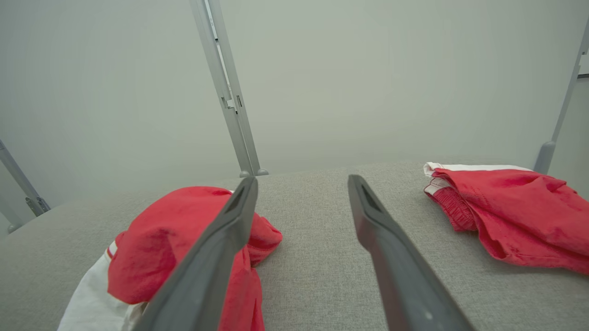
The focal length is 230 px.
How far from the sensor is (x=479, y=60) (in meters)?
0.605

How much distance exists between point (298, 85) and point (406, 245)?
66.6 centimetres

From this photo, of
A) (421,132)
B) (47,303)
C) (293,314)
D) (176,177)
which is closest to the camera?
(293,314)

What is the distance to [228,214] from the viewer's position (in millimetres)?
86

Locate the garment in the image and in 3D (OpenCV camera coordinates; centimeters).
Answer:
[174,248], at (-9.3, 6.5, 17.4)

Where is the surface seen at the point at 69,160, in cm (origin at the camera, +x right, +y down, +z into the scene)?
(-90.5, -1.9, 87.7)

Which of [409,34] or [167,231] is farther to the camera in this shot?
[409,34]

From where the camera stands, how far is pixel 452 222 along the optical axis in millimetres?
259

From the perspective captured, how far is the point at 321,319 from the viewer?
0.204 m

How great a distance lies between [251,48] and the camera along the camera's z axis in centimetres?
65.0

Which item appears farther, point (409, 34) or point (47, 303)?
point (409, 34)

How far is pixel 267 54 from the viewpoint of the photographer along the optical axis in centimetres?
65.3

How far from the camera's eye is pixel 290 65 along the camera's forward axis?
66.0 cm

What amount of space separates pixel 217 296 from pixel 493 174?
336 millimetres

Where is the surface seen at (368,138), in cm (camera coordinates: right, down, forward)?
(23.8, -8.6, 73.1)

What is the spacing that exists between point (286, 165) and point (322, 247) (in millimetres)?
541

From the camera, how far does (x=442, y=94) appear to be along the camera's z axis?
0.652 meters

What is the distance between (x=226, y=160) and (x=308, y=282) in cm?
65.1
